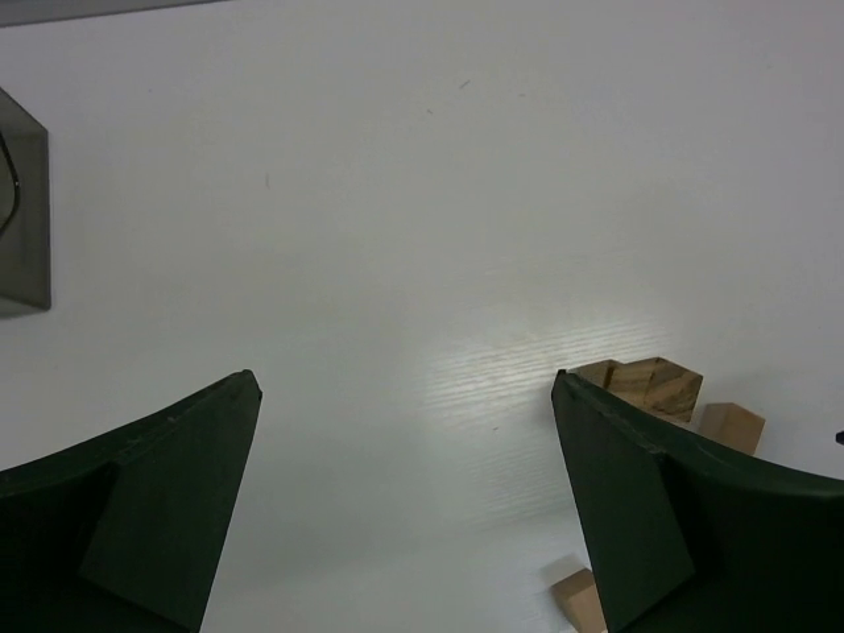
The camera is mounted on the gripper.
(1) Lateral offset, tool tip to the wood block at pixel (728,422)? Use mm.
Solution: Right by 233 mm
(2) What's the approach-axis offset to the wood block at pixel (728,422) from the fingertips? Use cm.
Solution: Roughly 10.3 cm
